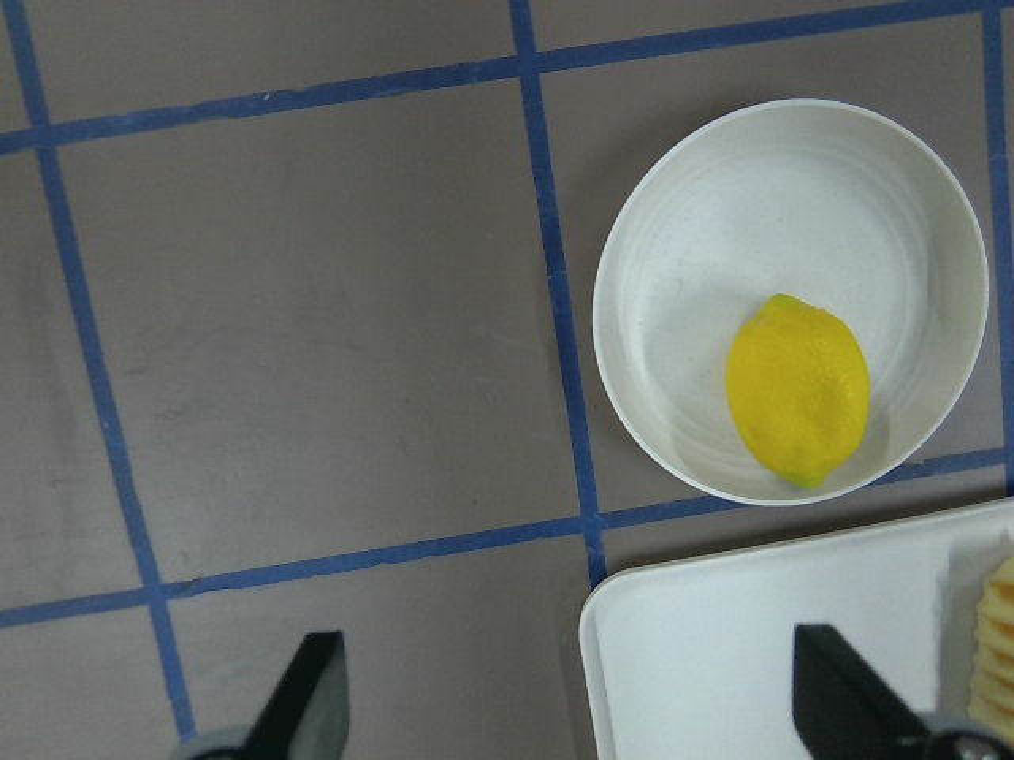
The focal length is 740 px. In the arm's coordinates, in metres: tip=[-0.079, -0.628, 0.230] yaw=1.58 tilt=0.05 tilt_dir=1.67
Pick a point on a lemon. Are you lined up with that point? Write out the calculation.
Lemon: pixel (797, 379)
Where the gripper would land: (511, 442)
Error right in the picture ≈ 0.127 m
Error up in the picture ≈ 0.036 m
Picture right, in the arm's axes = (cos(yaw), sin(yaw)) = (cos(1.58), sin(1.58)) = (-0.009, 1.000)
Picture up, in the arm's axes = (-sin(yaw), cos(yaw)) = (-1.000, -0.009)
Move = error right × picture right + error up × picture up = 0.127 × (-0.009, 1.000) + 0.036 × (-1.000, -0.009) = (-0.037, 0.127) m
New position = tip + move = (-0.079, -0.628) + (-0.037, 0.127) = (-0.116, -0.501) m
Length of the move = √((-0.037)² + 0.127²) = 0.132 m
Lined up (within 0.02 m)? 0.132 ≥ 0.02, so no
